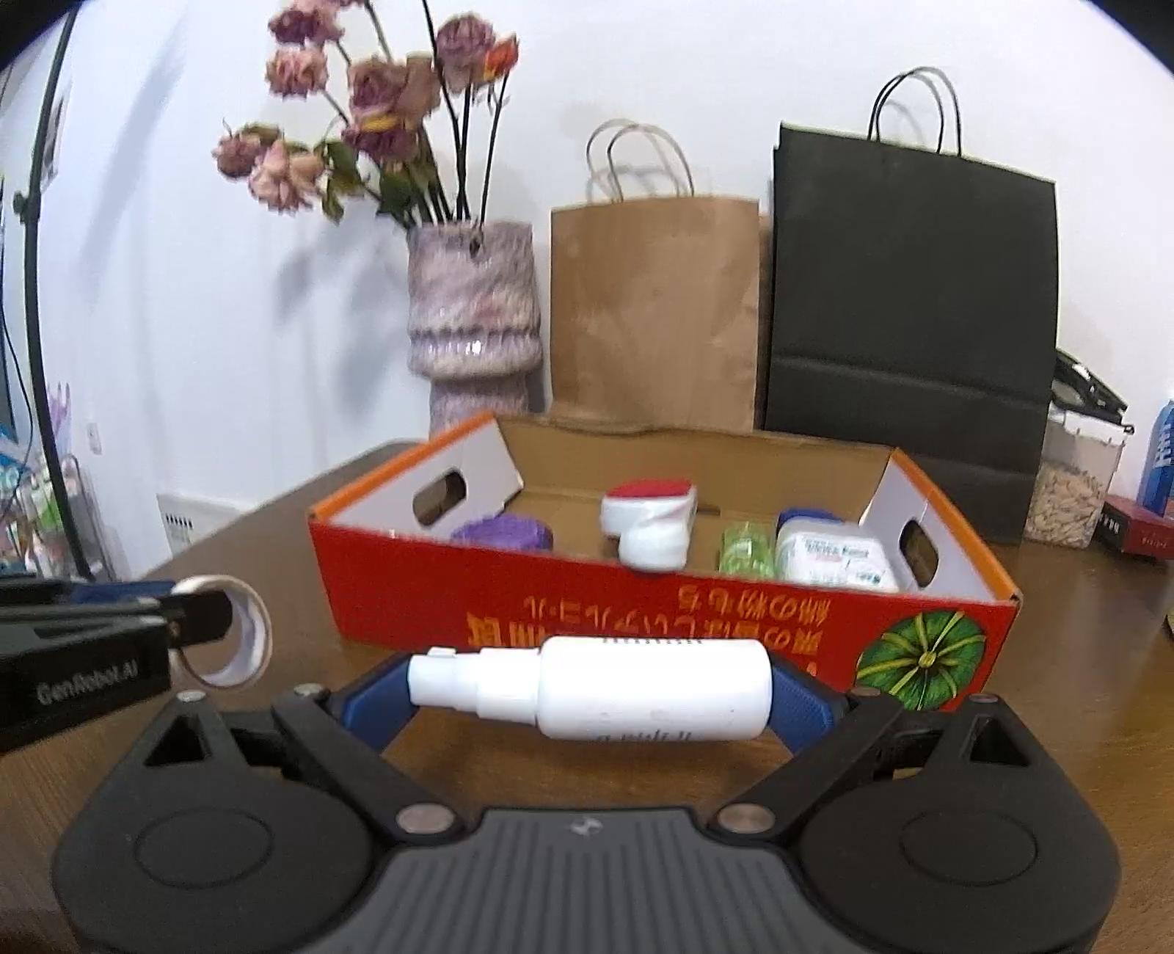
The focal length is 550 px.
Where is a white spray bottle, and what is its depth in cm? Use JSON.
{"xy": [624, 686], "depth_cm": 12.4}
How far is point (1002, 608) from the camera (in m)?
0.173
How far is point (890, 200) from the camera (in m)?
0.325
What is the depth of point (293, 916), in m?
0.035
